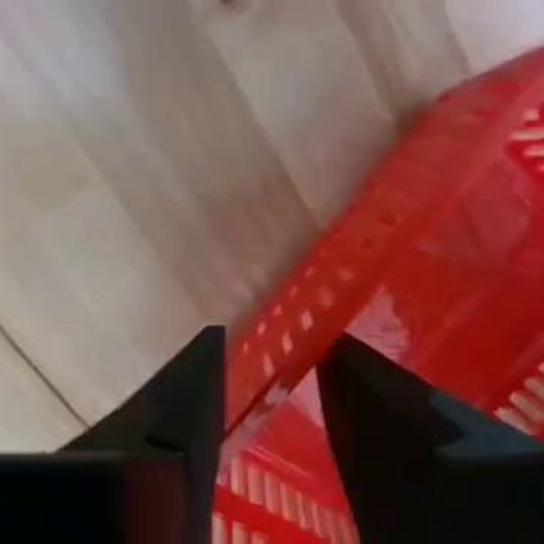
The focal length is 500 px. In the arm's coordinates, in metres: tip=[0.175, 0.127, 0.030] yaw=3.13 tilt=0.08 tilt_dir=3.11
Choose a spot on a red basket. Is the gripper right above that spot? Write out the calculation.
Red basket: pixel (522, 244)
Going straight down, the gripper lands at: (279, 344)
Offset right in the image: about 0.076 m
Offset up in the image: about 0.014 m
Image right, in the arm's axes = (cos(yaw), sin(yaw)) = (cos(3.13), sin(3.13)) = (-1.000, 0.012)
Image up, in the arm's axes = (-sin(yaw), cos(yaw)) = (-0.012, -1.000)
Move = offset right * image right + offset up * image up = 0.076 * (-1.000, 0.012) + 0.014 * (-0.012, -1.000) = (-0.076, -0.013) m
Goal = tip + move = (0.175, 0.127) + (-0.076, -0.013) = (0.099, 0.114) m
Distance to move = sqrt((-0.076)^2 + (-0.013)^2) = 0.077 m
Lined up (within 0.02 m)? 0.077 >= 0.02, so no
